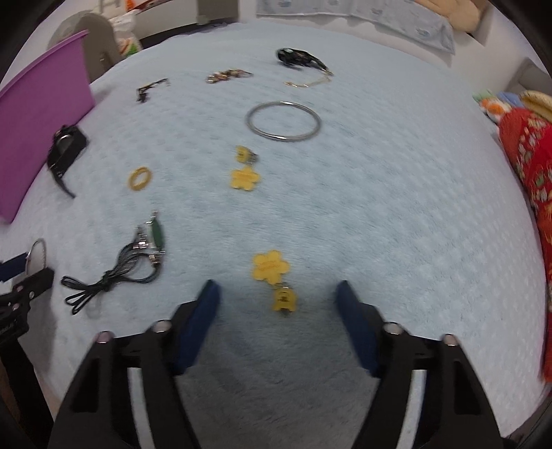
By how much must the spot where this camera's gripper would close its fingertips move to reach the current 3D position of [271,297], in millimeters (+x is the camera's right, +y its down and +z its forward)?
(-4, -4, -22)

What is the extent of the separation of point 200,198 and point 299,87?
0.683ft

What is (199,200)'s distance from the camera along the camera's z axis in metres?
0.134

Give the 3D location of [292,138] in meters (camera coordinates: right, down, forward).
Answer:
(0.013, -0.083, 0.168)

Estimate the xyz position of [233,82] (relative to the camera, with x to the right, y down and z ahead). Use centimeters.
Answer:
(-6.0, -20.8, 22.9)

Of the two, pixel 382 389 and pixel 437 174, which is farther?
pixel 437 174

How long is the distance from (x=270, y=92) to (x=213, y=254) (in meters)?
0.211

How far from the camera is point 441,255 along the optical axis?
0.404ft

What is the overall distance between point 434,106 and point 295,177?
39.4 centimetres

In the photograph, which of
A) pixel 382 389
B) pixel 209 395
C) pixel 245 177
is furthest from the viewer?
pixel 245 177

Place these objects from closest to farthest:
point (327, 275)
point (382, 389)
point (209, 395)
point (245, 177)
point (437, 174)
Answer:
point (382, 389), point (209, 395), point (327, 275), point (245, 177), point (437, 174)

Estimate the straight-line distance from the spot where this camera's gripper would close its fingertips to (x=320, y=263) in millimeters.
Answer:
33

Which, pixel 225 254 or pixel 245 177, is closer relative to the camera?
pixel 225 254

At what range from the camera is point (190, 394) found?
0.079m

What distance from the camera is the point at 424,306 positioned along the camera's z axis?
106 mm

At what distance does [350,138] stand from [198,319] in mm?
188

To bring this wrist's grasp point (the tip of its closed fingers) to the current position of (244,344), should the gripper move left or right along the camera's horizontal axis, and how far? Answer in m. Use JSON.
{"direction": "left", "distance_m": 0.018}

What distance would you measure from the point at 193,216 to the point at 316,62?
13.70 inches

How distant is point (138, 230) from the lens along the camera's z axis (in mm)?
120

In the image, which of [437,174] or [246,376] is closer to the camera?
[246,376]

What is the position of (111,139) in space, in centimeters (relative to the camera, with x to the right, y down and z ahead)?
(-19.5, -11.4, 17.2)

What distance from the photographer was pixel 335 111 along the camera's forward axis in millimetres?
199

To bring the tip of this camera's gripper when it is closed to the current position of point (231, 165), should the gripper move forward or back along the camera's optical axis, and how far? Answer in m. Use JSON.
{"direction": "forward", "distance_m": 0.021}

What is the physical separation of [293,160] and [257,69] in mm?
232

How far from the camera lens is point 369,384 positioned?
8.5 cm

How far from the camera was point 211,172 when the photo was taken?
0.478 feet

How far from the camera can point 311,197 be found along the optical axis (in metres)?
0.139
